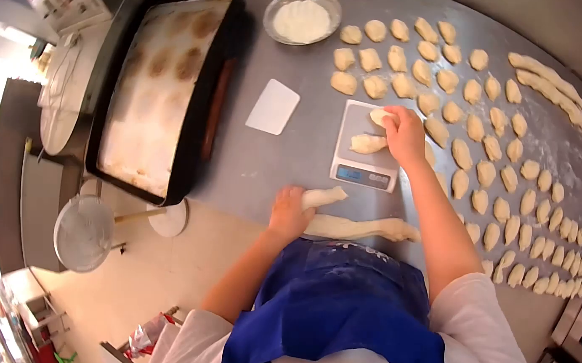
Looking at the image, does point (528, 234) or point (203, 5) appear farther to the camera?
point (203, 5)

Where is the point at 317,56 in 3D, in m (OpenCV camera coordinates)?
(0.059, -0.317, 0.594)

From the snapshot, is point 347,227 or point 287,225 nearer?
point 287,225

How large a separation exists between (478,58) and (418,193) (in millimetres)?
454

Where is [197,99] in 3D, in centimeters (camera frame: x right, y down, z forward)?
(-22.5, -19.2, 56.1)

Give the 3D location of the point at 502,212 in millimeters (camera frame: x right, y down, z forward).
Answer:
(531, 76, 486)

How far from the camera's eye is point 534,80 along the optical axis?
0.44 metres

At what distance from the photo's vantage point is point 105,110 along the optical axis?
25.87 inches

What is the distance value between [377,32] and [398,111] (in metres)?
0.26

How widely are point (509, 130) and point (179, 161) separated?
0.83 meters

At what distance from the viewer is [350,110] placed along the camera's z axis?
555mm

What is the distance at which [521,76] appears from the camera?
18.08 inches

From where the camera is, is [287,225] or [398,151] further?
[287,225]

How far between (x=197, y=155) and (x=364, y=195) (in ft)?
1.39

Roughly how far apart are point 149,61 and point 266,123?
0.42 meters

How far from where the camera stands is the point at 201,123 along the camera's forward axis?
0.61 meters

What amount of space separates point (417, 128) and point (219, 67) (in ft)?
1.60

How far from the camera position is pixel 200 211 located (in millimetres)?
1451

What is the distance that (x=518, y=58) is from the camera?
0.45 metres

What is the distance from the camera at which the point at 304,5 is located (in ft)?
1.91

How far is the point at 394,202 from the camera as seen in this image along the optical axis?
1.874ft
